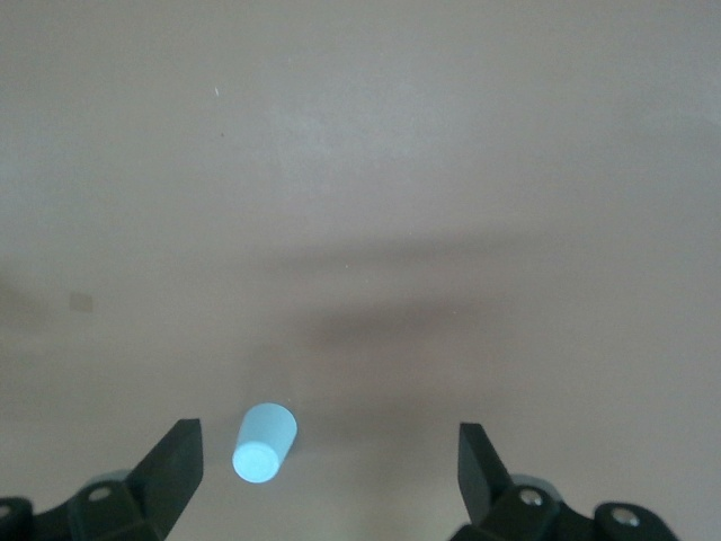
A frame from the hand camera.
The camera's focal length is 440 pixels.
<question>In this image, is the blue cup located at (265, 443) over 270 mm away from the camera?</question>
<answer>yes</answer>
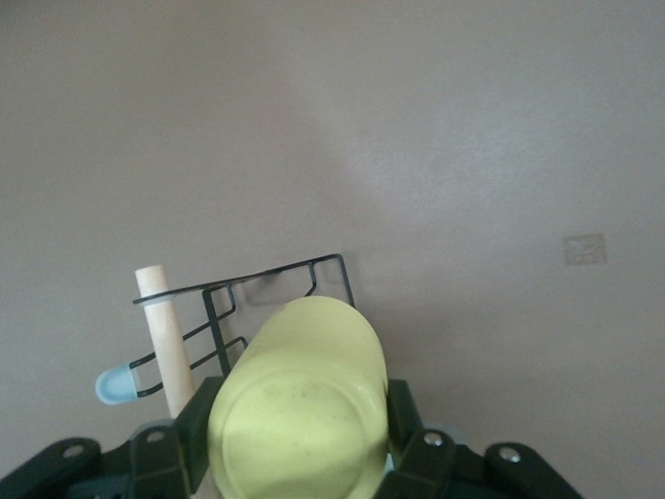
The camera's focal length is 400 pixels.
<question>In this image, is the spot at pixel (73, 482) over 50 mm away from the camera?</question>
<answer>yes</answer>
